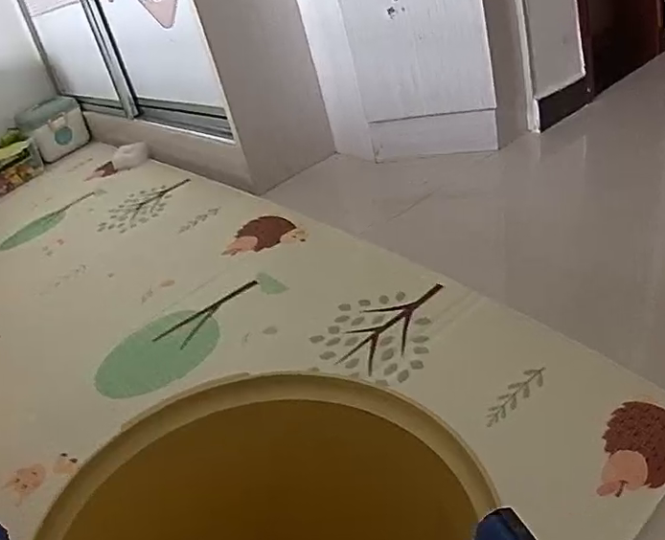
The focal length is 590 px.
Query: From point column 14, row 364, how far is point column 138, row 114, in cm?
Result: The distance is about 94.6 cm.
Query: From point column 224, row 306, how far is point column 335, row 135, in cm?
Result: The distance is about 58.7 cm.
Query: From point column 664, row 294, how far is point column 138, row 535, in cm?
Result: The distance is about 79.1 cm.
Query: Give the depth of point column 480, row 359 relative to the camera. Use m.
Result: 0.747 m.
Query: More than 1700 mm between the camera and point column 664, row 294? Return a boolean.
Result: false
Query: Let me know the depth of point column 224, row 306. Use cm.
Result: I'd say 94.0 cm.
